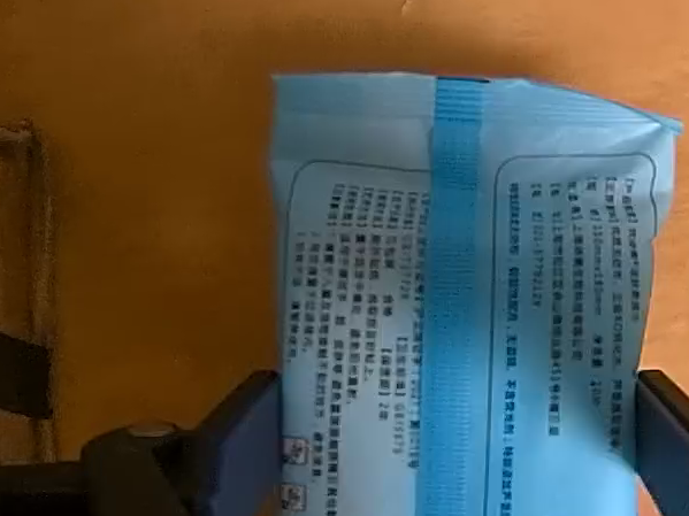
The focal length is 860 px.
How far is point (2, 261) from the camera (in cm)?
17.5
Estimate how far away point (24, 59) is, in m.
0.209
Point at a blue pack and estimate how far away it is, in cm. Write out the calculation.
Pixel: (466, 231)
Opposite edges: (281, 355), (638, 355)
Span in the image = 638 - 281 = 357 px
Real span: about 5.7 cm
Depth = focal length * real span / span in the image = 860 * 5.7 / 357 = 13.7 cm
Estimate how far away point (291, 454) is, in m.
0.129
